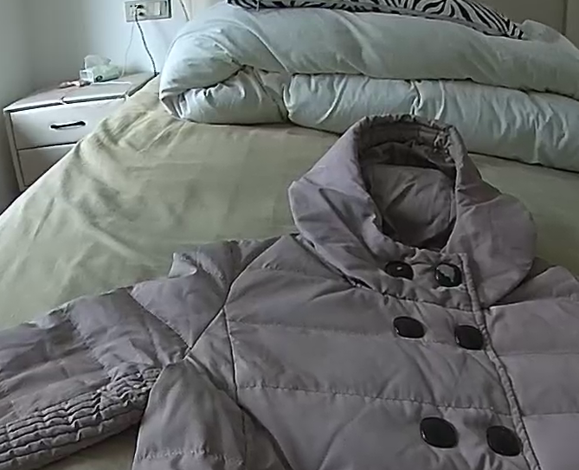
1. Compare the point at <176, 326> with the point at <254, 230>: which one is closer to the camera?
The point at <176, 326>, by the look of it.
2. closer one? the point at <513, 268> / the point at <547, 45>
The point at <513, 268>, I think.
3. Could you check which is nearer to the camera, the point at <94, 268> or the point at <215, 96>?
The nearer one is the point at <94, 268>.
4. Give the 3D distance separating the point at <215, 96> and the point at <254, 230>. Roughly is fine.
Around 479 mm.
